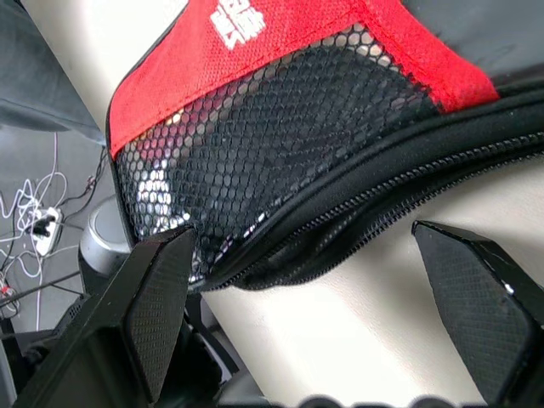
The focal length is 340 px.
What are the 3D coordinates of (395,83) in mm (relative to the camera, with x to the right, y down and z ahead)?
(35, -33, 90)

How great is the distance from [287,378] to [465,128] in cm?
11.2

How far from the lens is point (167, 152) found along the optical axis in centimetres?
12.9

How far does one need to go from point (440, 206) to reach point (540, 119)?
0.113 feet

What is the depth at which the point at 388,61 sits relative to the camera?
93 millimetres

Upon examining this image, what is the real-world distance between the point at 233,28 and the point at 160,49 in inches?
1.74

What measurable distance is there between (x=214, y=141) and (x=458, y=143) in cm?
7.5

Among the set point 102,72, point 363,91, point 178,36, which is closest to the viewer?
point 363,91

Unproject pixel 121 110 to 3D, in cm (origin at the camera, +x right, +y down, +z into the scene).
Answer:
(-6.6, -4.3, 15.2)

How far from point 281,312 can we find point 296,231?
0.04 metres

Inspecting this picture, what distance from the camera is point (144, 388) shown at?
0.07 metres

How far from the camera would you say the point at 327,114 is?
0.326ft

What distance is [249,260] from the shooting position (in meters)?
0.11

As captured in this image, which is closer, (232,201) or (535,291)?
(535,291)

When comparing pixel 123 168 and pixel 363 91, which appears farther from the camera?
pixel 123 168

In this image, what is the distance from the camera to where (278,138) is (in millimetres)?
106

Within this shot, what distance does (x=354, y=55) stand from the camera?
0.321ft

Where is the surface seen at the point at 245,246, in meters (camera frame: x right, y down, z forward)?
(-0.007, 0.014, 0.107)

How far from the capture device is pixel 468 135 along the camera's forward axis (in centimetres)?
8.2

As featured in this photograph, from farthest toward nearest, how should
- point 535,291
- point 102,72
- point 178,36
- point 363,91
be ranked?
point 102,72 → point 178,36 → point 363,91 → point 535,291

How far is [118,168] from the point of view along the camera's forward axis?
15.1 centimetres

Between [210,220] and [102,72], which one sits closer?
[210,220]
